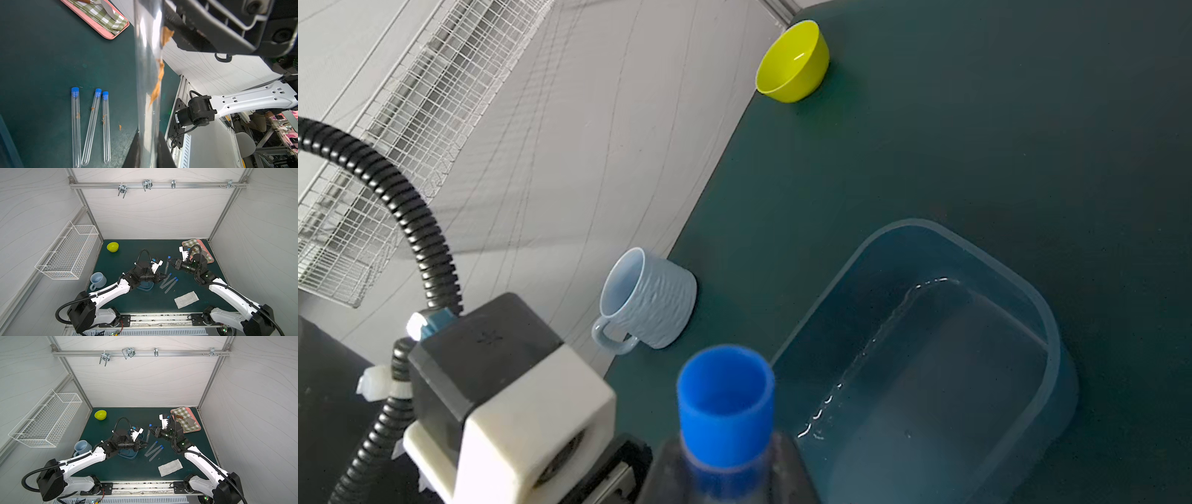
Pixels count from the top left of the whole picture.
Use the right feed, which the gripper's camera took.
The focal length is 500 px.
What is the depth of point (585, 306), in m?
0.729
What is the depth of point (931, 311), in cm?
39.0
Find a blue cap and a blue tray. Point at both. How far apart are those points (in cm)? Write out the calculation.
Blue cap: at (725, 403), depth ≈ 8.1 cm
Blue tray: at (1060, 365), depth ≈ 25.8 cm
Offset across the image ≈ 18.3 cm
Depth offset = 25.8 − 8.1 = 17.7 cm
Distance = √(offset across the image² + depth offset²) = √(18.3² + 17.7²) = 25.5 cm
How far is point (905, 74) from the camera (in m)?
0.564
